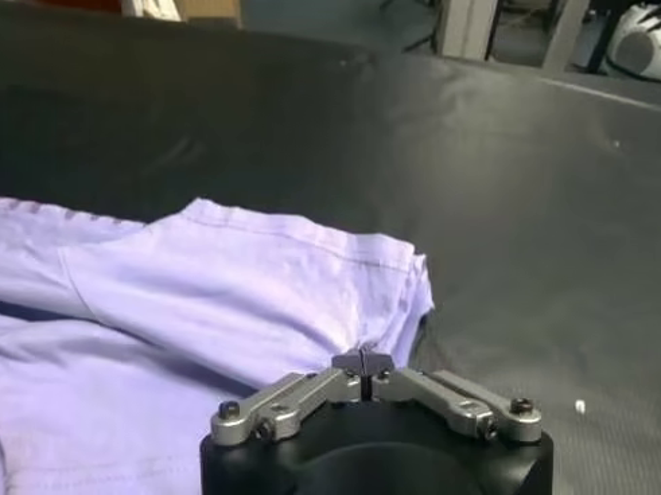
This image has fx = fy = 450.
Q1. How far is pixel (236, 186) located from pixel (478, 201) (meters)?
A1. About 0.184m, straight-line.

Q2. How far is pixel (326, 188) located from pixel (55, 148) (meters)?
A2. About 0.231m, straight-line.

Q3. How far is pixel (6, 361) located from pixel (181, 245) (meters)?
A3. About 0.111m, straight-line.

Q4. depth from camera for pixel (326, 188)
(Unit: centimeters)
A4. 34.0cm from the camera.

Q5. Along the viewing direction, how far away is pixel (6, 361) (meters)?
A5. Somewhere near 0.242m.

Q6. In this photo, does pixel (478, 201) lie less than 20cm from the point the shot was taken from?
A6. no

